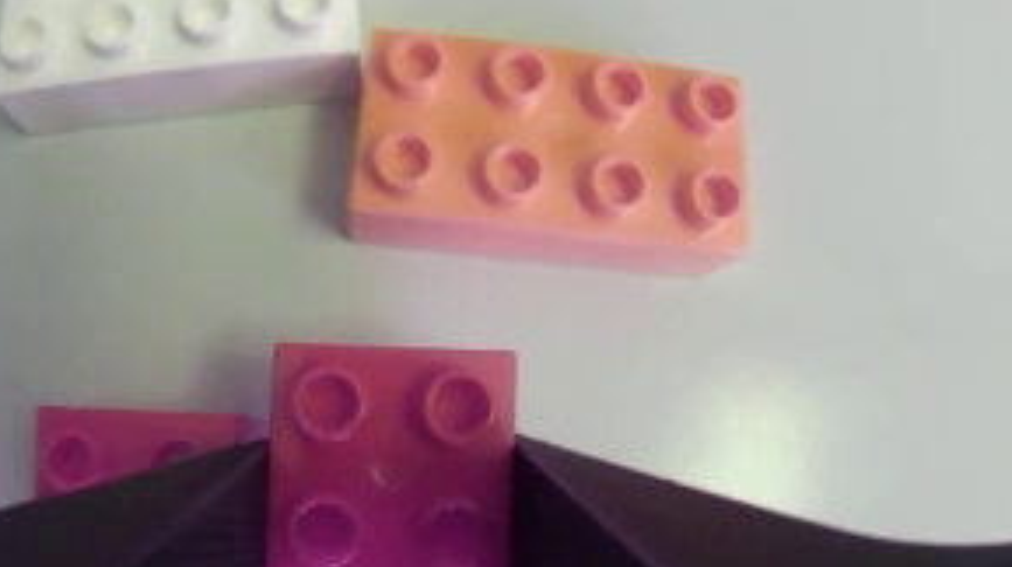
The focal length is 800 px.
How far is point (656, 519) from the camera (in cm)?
6.6
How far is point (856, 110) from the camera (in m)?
0.144
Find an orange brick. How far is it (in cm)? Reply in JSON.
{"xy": [544, 152], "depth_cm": 11.9}
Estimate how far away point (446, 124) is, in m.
0.120
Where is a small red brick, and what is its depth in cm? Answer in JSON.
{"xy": [390, 460], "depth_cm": 9.8}
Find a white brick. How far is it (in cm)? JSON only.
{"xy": [176, 19], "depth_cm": 12.3}
